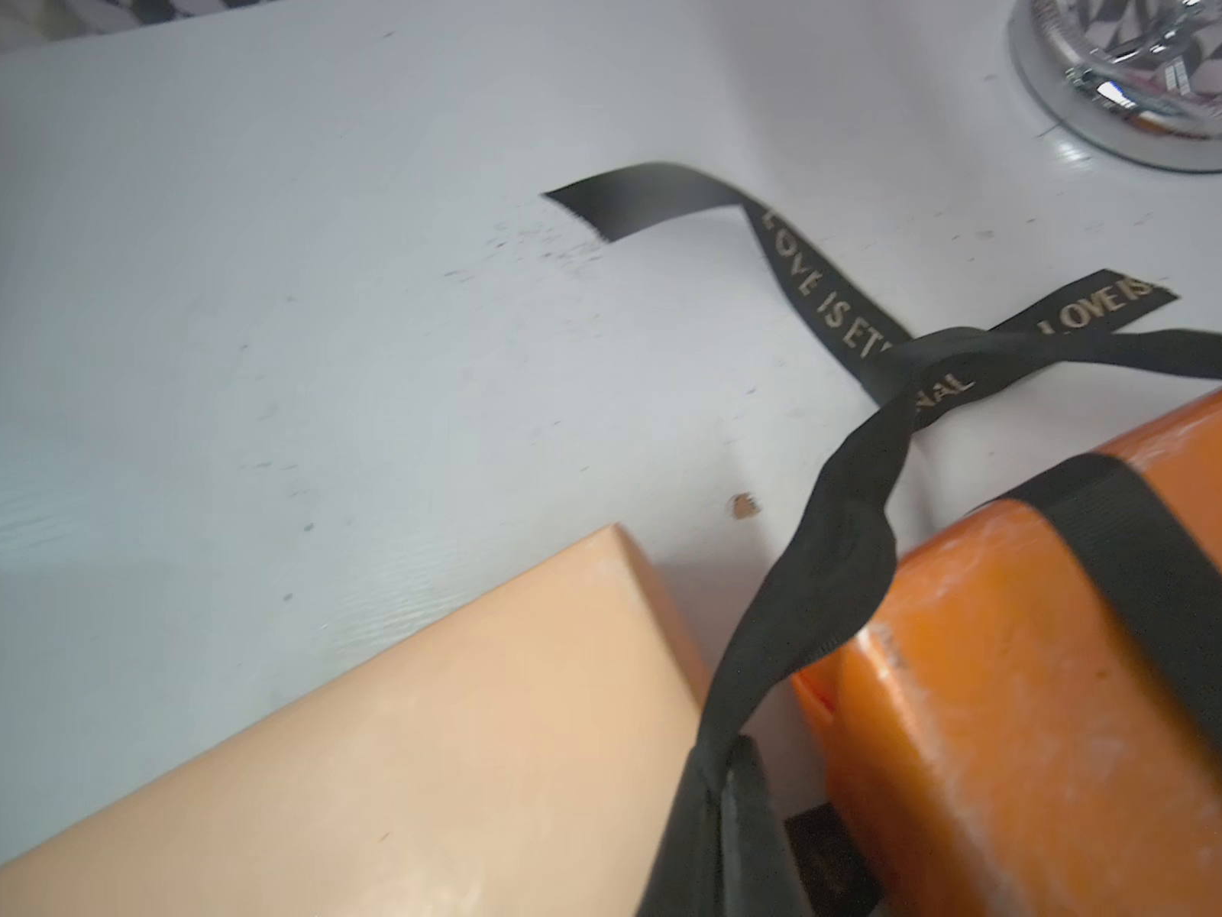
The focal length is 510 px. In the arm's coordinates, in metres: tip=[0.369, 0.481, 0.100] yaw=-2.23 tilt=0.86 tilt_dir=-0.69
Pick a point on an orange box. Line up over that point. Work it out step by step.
Orange box: pixel (1031, 788)
Going straight down, the gripper lands at: (668, 734)
Gap right in the image ~ 0.063 m
Gap up in the image ~ -0.003 m
Image right, in the arm's axes = (cos(yaw), sin(yaw)) = (cos(-2.23), sin(-2.23)) = (-0.612, -0.790)
Image up, in the arm's axes = (-sin(yaw), cos(yaw)) = (0.790, -0.612)
Move = gap right * image right + gap up * image up = 0.063 * (-0.612, -0.790) + (-0.003) * (0.790, -0.612) = (-0.041, -0.048) m
New position = tip + move = (0.369, 0.481) + (-0.041, -0.048) = (0.328, 0.433) m
Length of the move = sqrt((-0.041)**2 + (-0.048)**2) = 0.063 m
Lined up before moving (within 0.02 m)? 0.063 >= 0.02, so no
